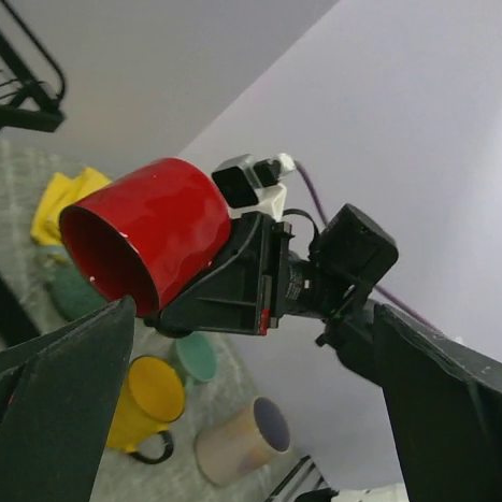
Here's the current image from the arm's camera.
Reading the camera's view from left to right, is the gripper reached before the yellow cup near 153,392?
a. yes
b. no
b

If this photo were turned upside down, which would then appear higher in it: the red cup near 140,237 or the yellow cup near 153,392?
a. the red cup
b. the yellow cup
b

With two side-by-side cameras at this spot, which would have the bigger pixel offset between views: the yellow cup near 153,392 or the red cup near 140,237?
a. the yellow cup
b. the red cup
b

If the wrist camera were remounted upside down, on which side of the gripper would the yellow cup near 153,392 show up in its photos, left or right?
a. right
b. left
a

If I poke the red cup near 140,237 on its left side, will it slide toward the centre of the photo?
a. no
b. yes
b

A robot ignoring depth compares the image sizes of the yellow cup near 153,392 and the red cup near 140,237. Would it overestimate or underestimate the true size of the yellow cup near 153,392 relative to the red cup near 140,237?
a. overestimate
b. underestimate
b

